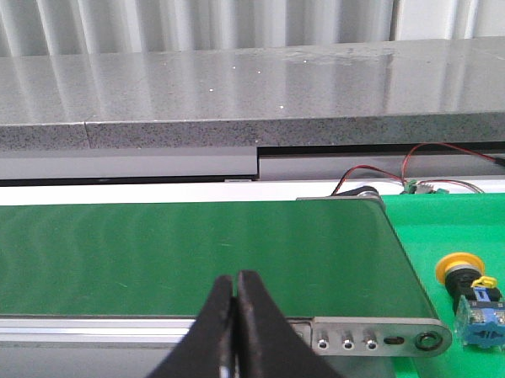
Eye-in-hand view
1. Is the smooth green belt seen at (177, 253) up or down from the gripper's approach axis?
down
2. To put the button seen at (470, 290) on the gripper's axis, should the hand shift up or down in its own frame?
down
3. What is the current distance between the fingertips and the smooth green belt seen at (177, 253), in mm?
about 214 millimeters
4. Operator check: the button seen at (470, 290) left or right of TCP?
right
